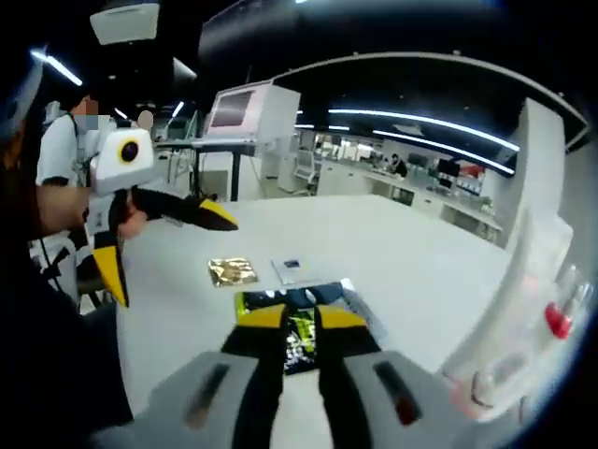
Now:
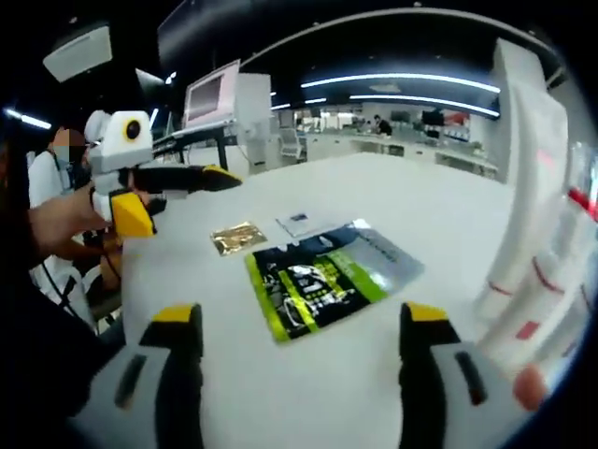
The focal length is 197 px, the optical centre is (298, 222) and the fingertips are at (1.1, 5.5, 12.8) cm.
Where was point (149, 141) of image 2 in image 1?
[149, 162]
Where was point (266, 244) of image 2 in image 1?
[257, 286]
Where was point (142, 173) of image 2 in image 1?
[141, 193]
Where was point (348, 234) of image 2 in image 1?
[332, 293]
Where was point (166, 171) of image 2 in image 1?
[165, 197]
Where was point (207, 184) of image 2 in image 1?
[203, 220]
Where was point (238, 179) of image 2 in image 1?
[234, 223]
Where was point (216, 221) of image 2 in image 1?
[215, 248]
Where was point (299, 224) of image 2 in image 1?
[290, 272]
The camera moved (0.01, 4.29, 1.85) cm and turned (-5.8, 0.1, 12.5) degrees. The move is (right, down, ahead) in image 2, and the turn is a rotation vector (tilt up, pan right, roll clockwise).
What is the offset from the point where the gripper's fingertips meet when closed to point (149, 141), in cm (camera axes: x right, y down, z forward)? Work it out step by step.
Match in image 1: (149, 162)
Lens distortion: too large to triangulate
Estimated depth ~ 16.6 cm
Right of the camera ~ -17.4 cm
Down from the camera ~ -9.4 cm
From the fingertips = (right, down, depth) - fingertips = (-17.4, -9.4, 16.6) - (1.1, 5.5, 12.8) = (-18.5, -14.9, 3.8) cm
Between the fingers? no
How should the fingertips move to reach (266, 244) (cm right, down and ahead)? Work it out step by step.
Match in image 1: (257, 286)
Lens distortion: too large to triangulate
Estimated depth ~ 23.8 cm
Right of the camera = (x - centre x) * depth / focal length = (266 - 298) * 23.8 / 197 = -3.9 cm
Down from the camera = (y - centre y) * depth / focal length = (244 - 222) * 23.8 / 197 = 2.7 cm
From the fingertips = (right, down, depth) - fingertips = (-3.9, 2.7, 23.8) - (1.1, 5.5, 12.8) = (-5.0, -2.8, 11.0) cm
Between the fingers? no
